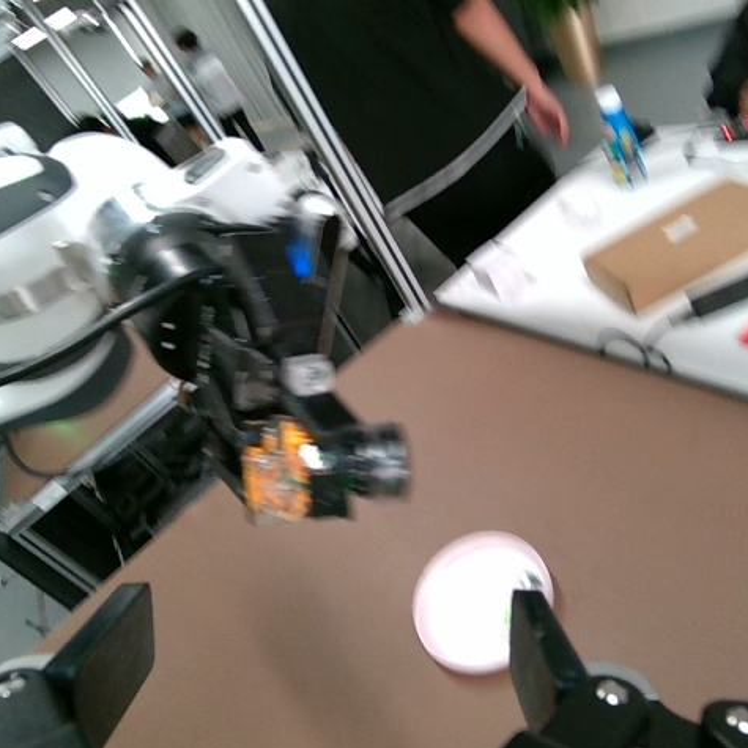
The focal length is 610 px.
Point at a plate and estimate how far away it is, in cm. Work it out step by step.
Pixel: (465, 586)
Edges: (436, 659), (520, 539)
Size in the image = √((520 - 436)² + (659 - 539)²) = 146 px
Physical size ≈ 18.7 cm
Depth = focal length × physical size / size in the image = 610 × 18.7 / 146 = 78.1 cm
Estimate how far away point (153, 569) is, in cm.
118.2
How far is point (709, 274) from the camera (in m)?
1.016
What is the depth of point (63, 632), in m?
1.166
